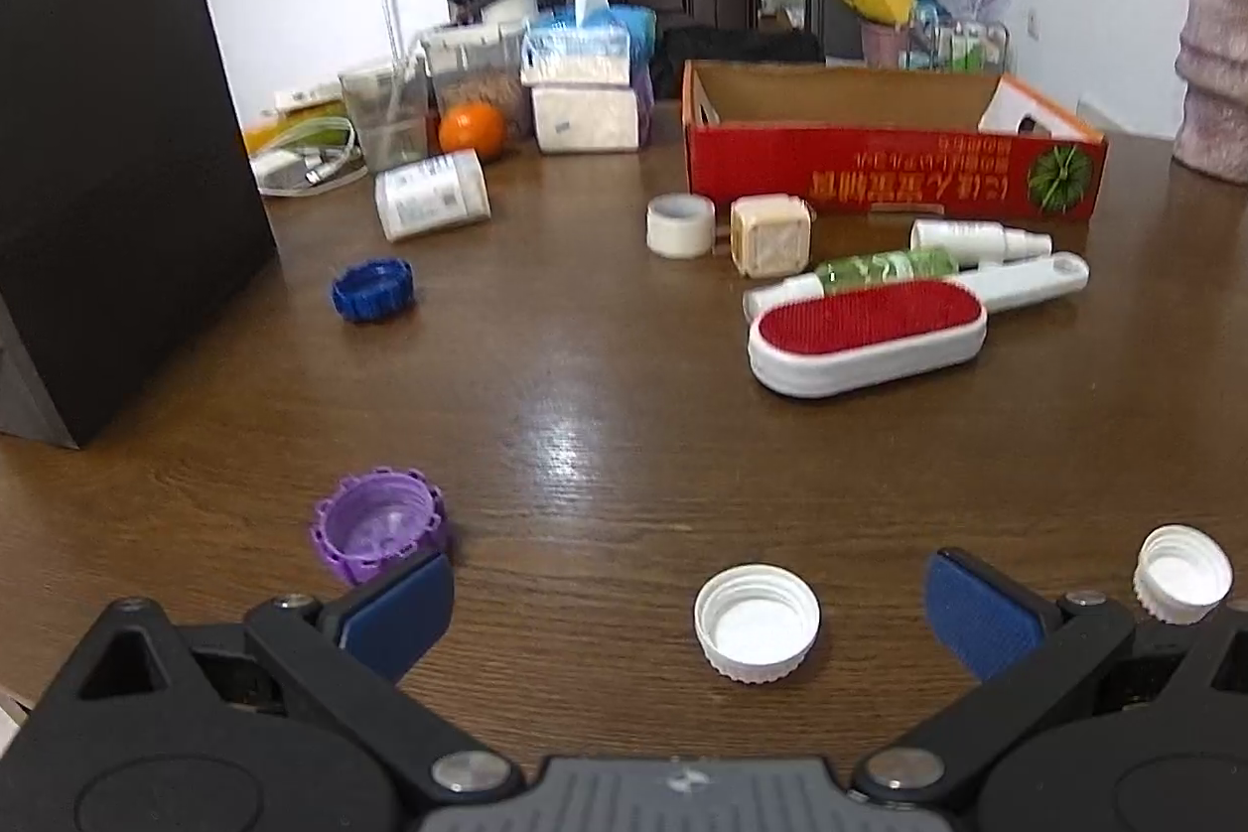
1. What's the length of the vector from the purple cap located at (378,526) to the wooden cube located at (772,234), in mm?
Roughly 278 mm.
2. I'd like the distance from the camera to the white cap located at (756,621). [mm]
The depth is 242 mm.
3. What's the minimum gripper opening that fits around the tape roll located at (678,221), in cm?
About 4.5 cm, judging by the image.
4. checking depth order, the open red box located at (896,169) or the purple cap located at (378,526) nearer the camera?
The purple cap is the nearer one.
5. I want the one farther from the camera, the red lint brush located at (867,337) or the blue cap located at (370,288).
That's the blue cap.
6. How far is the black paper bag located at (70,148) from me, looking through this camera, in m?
Depth: 0.306 m.
